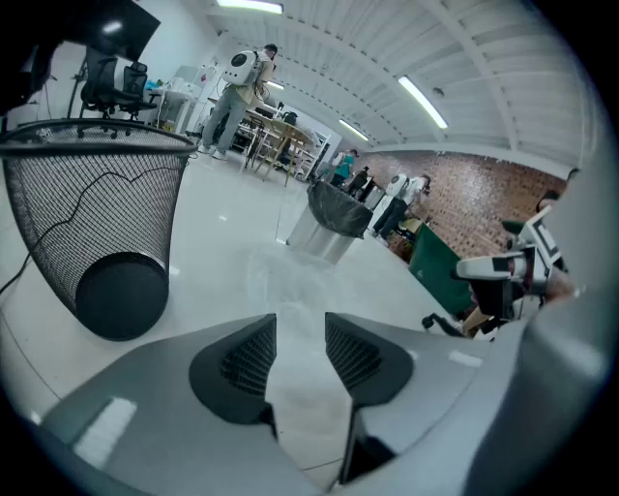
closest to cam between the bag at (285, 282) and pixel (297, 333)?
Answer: pixel (297, 333)
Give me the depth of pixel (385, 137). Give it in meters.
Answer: 3.942
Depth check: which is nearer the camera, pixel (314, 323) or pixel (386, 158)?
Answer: pixel (314, 323)
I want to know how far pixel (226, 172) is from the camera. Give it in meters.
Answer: 1.157
